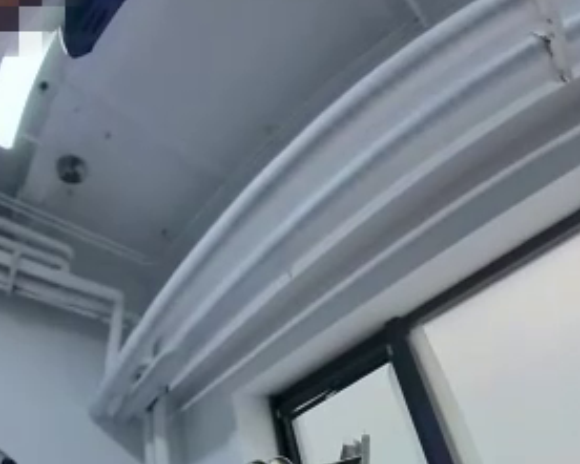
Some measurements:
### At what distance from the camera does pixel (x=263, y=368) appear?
150 cm

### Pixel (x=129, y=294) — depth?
257 cm

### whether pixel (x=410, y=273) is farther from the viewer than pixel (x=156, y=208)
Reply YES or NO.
NO

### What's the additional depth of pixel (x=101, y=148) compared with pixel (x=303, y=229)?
100 cm

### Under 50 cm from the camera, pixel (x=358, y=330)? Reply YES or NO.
NO

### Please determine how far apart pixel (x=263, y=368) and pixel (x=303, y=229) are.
78 cm

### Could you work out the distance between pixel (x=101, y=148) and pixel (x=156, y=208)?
59 cm

